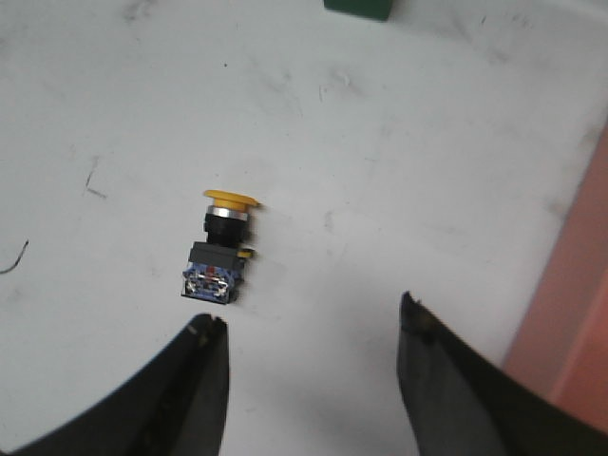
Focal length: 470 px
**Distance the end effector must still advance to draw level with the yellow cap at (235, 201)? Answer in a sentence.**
The along-axis distance from the fingertips to the yellow cap at (235, 201) works out to 204 mm.

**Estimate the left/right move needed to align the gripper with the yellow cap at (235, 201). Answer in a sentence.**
The off-center distance of the yellow cap at (235, 201) from the gripper centerline is 49 mm to the left.

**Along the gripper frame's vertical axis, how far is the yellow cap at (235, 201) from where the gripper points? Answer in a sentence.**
The up/down move of the end effector in its own frame that lines it up with the yellow cap at (235, 201) is 31 mm down.

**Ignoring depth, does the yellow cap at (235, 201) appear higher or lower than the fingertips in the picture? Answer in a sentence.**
The yellow cap at (235, 201) is higher in the picture.

